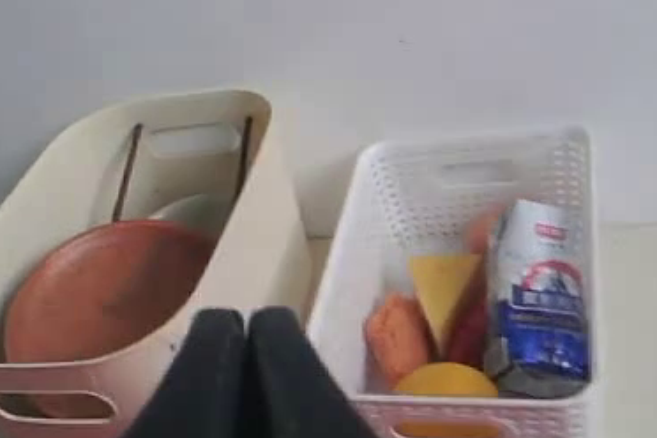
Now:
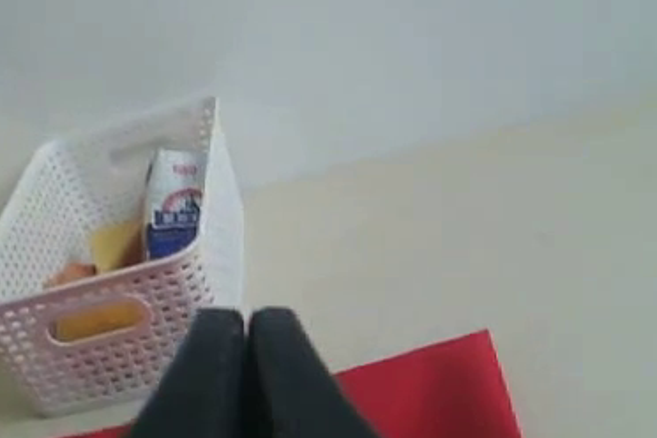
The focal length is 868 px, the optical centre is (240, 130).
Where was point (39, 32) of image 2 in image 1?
[380, 34]
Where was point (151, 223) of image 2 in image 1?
[506, 298]
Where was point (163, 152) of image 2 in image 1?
[523, 203]
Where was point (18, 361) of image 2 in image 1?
out of view
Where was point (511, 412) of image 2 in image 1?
out of view
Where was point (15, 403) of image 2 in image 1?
out of view
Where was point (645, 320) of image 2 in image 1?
out of view
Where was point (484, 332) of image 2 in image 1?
out of view
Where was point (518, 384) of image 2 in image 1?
out of view
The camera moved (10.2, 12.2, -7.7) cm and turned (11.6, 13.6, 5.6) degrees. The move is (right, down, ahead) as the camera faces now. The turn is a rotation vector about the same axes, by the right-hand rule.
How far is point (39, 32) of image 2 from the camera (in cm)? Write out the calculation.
Match in image 1: (380, 34)
Lens distortion: small
With the camera's turn undone = (380, 34) rotated by (-11.6, -13.6, -5.6) degrees = (171, 208)
Shift in y = 208 - 32 = 176 px
Pixels from centre = 208 - 130 = 78 px
Depth = (focal length * move down - pixels from centre * move ahead) / shift = (868 * 12.2 - 78 * (-7.7)) / 176 = (10589.6 - (-600.6)) / 176 = 11190.2 / 176 = 63.6 cm
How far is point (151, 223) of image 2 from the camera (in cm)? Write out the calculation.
Match in image 1: (506, 298)
Lens distortion: small
With the camera's turn undone = (506, 298) rotated by (-11.6, -13.6, -5.6) degrees = (324, 461)
Shift in y = 461 - 223 = 238 px
Pixels from centre = 461 - 130 = 331 px
Depth = (focal length * move down - pixels from centre * move ahead) / shift = (868 * 12.2 - 331 * (-7.7)) / 238 = (10589.6 - (-2548.7)) / 238 = 13138.3 / 238 = 55.2 cm
